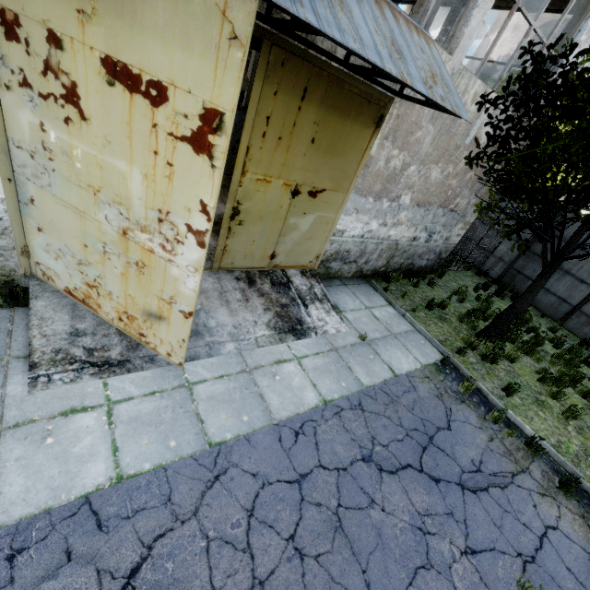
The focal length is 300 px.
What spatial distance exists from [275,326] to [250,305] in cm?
66

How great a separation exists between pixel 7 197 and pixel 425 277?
10.8 metres

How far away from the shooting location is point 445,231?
10.0 m

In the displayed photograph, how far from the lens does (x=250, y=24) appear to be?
6.61 ft

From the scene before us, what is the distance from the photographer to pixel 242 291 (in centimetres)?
613

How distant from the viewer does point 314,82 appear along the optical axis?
471cm

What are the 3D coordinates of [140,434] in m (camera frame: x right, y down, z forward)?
(-1.89, 1.71, 3.62)

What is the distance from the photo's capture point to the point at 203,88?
7.60ft

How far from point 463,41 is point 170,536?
29.3ft

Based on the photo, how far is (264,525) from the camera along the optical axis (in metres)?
3.32

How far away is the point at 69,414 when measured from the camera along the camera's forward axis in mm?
3527

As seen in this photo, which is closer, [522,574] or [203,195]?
[203,195]

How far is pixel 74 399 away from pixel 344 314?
17.8 feet

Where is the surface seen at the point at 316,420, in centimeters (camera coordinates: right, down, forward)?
(34, 197, 463)

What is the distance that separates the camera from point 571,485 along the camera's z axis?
5066 millimetres

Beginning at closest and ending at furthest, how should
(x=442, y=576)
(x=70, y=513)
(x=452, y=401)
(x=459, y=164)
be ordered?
(x=70, y=513) < (x=442, y=576) < (x=452, y=401) < (x=459, y=164)

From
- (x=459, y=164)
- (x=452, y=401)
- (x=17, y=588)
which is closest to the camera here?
(x=17, y=588)

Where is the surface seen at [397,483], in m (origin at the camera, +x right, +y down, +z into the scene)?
(1.49, 2.73, 4.27)

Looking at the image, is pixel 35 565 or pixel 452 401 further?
pixel 452 401

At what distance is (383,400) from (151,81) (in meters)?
5.57

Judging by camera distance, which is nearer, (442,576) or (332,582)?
(332,582)

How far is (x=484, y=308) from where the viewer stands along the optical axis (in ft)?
33.3

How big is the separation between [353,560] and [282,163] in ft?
19.1
